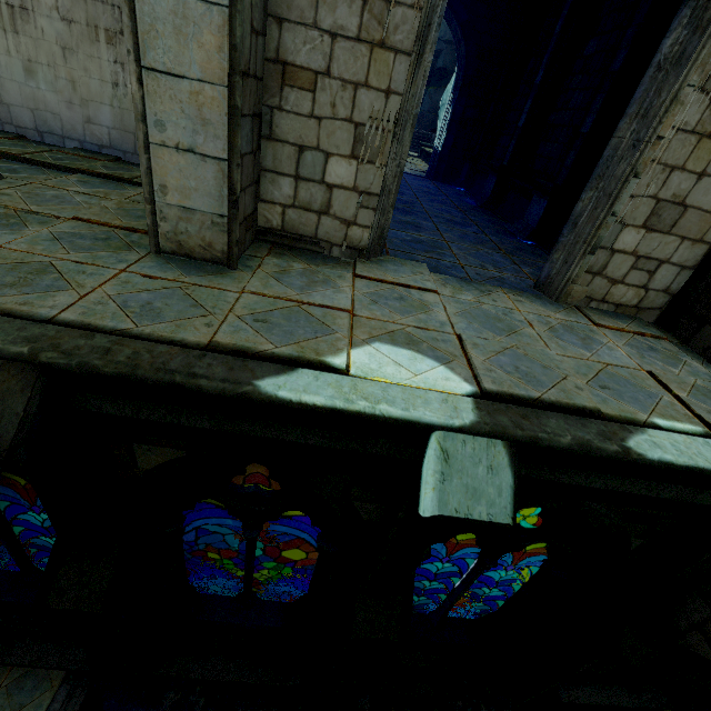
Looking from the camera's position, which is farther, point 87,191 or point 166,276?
point 87,191

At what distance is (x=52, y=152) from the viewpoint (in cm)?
580

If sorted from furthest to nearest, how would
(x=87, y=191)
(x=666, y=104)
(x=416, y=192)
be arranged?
(x=416, y=192) → (x=87, y=191) → (x=666, y=104)

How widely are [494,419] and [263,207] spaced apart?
3.65 meters

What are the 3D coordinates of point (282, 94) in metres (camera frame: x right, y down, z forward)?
(-0.77, -2.77, 3.78)

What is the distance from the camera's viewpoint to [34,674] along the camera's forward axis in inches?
211

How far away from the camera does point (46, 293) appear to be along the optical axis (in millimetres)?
2734

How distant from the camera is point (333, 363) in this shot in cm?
272

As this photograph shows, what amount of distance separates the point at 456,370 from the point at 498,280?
2.85m

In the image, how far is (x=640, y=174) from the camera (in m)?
4.17

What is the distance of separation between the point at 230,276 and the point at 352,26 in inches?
107

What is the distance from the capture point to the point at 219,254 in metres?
3.70

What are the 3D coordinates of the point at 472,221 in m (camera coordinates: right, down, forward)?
(2.88, -3.29, 8.73)

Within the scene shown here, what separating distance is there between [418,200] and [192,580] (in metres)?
9.66

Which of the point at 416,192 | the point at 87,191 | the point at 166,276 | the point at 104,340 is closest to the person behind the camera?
the point at 104,340

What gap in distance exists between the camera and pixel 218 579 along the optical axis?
5.88m

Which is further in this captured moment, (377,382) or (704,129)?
(704,129)

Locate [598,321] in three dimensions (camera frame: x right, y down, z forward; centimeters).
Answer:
(320, -45, 468)

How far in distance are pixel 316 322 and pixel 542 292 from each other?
148 inches

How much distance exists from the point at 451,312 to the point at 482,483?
2100mm

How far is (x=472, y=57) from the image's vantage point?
39.4 ft

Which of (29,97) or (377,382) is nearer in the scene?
(377,382)

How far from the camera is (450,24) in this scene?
11734mm
